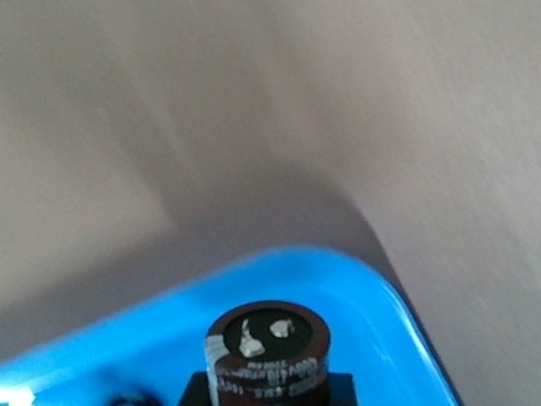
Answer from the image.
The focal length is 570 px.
How far from the camera would you say point (182,252) is in cm?
22.1 cm
Could you work out the distance between point (37,170) and point (351,186) in cm?
11.8 cm
Do you think point (386,40) or point (37,170) is closer to the camera?
point (386,40)
At what distance from the camera does point (104,35) appear in cm?
19.6 cm
For this image, determine the depth of point (440,386). In cm, please.
18.2 cm
the depth at point (446,273) in cm?
20.2 cm
